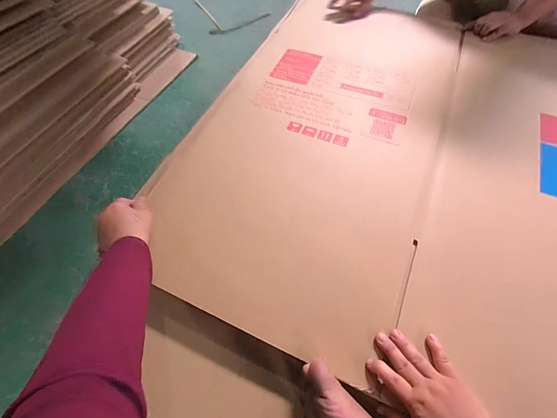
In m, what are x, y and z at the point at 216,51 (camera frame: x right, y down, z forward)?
(-0.197, -0.498, 0.875)

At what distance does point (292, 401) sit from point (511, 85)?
792mm

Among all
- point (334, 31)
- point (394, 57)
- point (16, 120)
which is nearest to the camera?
point (16, 120)

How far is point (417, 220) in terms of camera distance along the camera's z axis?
469mm

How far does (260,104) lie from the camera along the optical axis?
61.6cm

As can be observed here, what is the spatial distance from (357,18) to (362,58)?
0.181 metres

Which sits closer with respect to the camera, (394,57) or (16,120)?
(16,120)

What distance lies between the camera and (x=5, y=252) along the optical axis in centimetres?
55.4

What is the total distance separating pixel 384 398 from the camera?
14.61 inches

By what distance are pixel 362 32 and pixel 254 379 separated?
0.828 metres

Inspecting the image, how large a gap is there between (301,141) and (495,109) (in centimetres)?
43.2

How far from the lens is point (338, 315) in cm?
42.0

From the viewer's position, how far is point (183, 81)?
2.607 ft

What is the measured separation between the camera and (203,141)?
554mm

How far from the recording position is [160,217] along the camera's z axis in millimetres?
470

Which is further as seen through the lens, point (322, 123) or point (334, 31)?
point (334, 31)

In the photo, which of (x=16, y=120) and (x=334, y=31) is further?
(x=334, y=31)

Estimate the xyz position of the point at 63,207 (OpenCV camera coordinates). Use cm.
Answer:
(-45.8, -0.4, 59.0)

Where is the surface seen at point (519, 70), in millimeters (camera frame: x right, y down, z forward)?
(570, -329, 663)

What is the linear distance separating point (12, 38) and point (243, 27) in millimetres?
643

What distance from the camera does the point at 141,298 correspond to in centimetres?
34.8

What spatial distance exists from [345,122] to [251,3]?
29.54 inches

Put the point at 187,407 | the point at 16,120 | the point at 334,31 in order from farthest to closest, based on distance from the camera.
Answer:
the point at 334,31 → the point at 16,120 → the point at 187,407
